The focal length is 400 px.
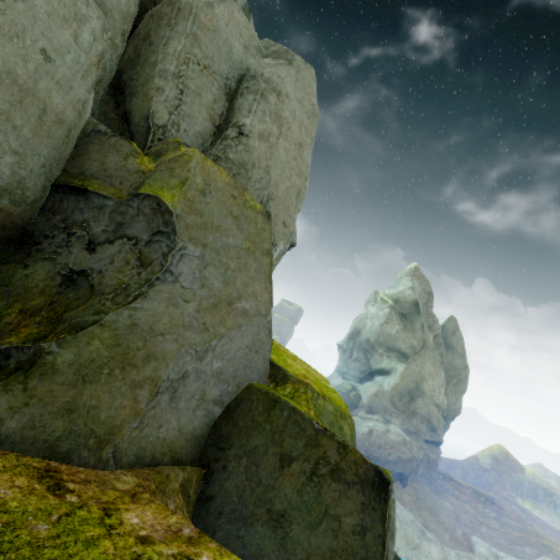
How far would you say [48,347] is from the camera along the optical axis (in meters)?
6.31

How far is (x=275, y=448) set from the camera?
7.78 m

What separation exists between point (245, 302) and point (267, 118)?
837 centimetres

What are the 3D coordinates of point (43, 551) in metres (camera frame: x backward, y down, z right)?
(-3.77, 2.44, -2.13)

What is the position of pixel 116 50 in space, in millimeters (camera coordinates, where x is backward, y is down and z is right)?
(-10861, -6485, -4583)

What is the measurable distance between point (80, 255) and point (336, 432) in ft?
22.7

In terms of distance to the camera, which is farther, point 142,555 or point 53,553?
point 142,555

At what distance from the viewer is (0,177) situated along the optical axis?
274 inches

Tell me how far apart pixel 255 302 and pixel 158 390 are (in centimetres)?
298

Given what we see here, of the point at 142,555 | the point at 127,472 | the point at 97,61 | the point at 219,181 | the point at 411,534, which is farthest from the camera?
the point at 411,534

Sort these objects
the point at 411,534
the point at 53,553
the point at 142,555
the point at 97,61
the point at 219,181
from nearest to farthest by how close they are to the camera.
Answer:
the point at 53,553, the point at 142,555, the point at 97,61, the point at 219,181, the point at 411,534

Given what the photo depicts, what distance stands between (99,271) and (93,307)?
88cm

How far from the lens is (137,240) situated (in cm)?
802

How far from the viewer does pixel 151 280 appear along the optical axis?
7.62m

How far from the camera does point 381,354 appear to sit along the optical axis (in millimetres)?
55801

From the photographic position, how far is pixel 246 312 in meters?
8.86

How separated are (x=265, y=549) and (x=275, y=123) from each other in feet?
42.9

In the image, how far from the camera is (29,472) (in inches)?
200

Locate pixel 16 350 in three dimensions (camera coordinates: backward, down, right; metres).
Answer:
(-6.22, 1.06, -4.03)

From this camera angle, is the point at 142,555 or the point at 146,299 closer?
the point at 142,555

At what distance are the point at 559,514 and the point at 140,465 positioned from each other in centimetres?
7404

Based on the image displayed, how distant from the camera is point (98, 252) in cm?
787
